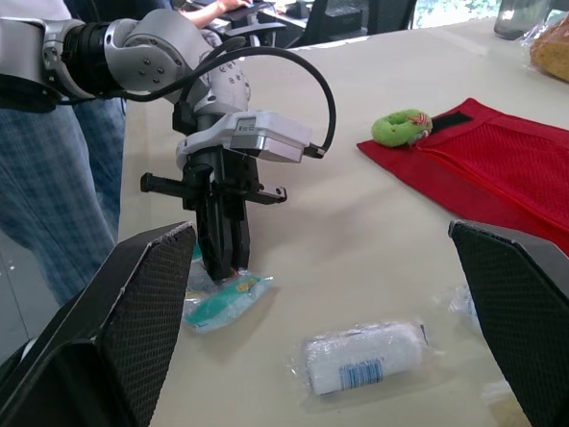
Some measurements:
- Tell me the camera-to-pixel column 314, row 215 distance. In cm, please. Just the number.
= 33.9
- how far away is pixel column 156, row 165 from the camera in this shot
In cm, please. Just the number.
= 41.9
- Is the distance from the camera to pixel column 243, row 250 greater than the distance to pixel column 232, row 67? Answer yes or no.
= No.
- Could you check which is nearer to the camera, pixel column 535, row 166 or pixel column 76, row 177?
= pixel column 535, row 166
